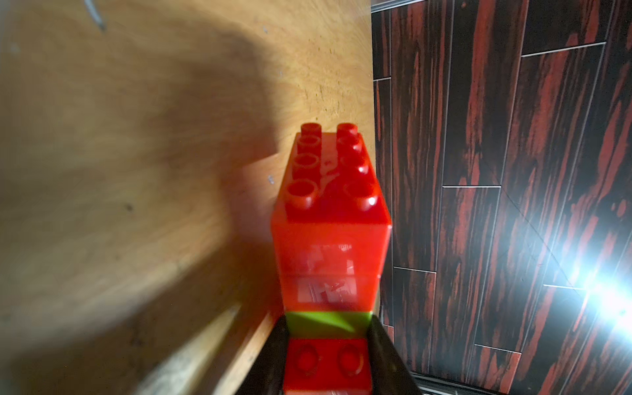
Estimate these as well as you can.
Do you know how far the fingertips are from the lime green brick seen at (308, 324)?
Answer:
0.016 meters
